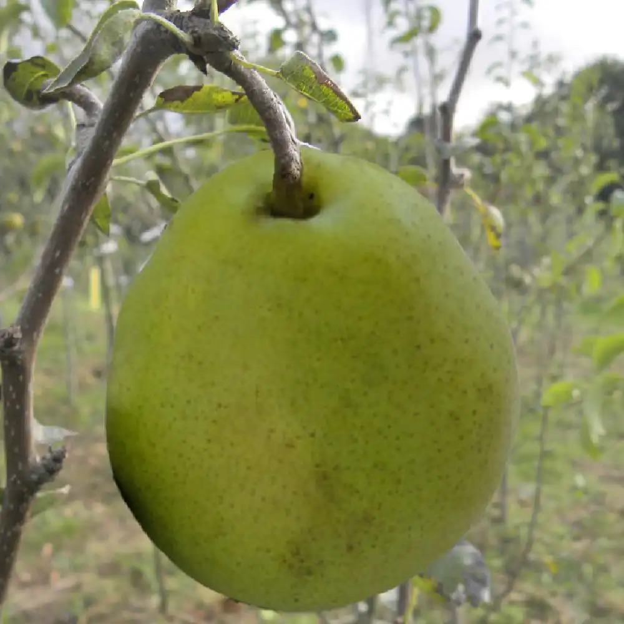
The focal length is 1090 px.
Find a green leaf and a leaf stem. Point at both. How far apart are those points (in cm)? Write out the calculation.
Green leaf: at (198, 99), depth ≈ 24.6 cm
Leaf stem: at (181, 142), depth ≈ 27.3 cm
Offset across the image ≈ 0.9 cm
Depth offset = 27.3 − 24.6 = 2.7 cm
Distance = √(offset across the image² + depth offset²) = √(0.9² + 2.7²) = 2.8 cm
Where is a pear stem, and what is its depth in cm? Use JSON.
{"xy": [274, 131], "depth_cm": 21.4}
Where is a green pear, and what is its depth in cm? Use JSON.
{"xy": [309, 387], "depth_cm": 21.2}
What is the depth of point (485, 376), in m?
0.226
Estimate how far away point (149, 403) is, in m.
0.222
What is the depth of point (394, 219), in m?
0.227
